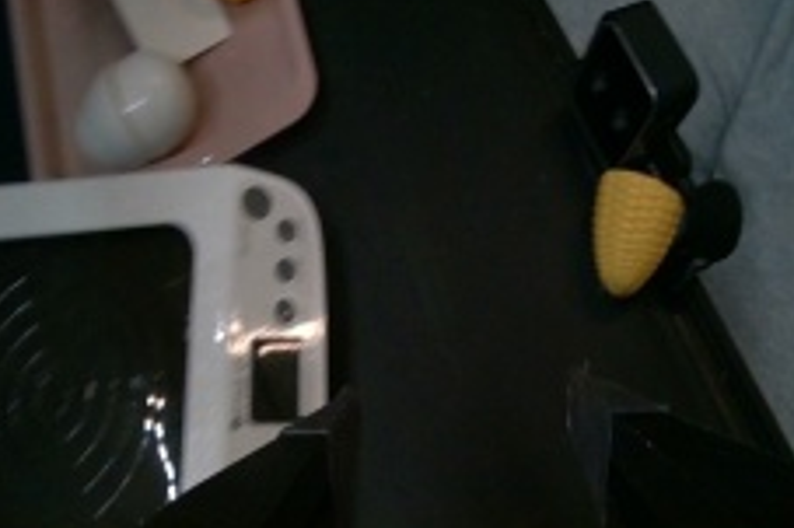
(1) How far from the camera would you say the white tray is? Give it in mm.
Solution: 238 millimetres.
(2) What is the Euclidean distance between the pink plate at (232, 85) and the corn at (641, 229)? Give it in mm.
Solution: 220 millimetres.
(3) Can you estimate how long the white egg is? Give it in mm.
Solution: 60 millimetres.
(4) Tell me how far into the scene the corn sits, measured from the camera. Give it in mm.
Solution: 241 millimetres.
(5) Estimate depth: the black clamp-like fitting. Give it in mm.
Solution: 241 millimetres.
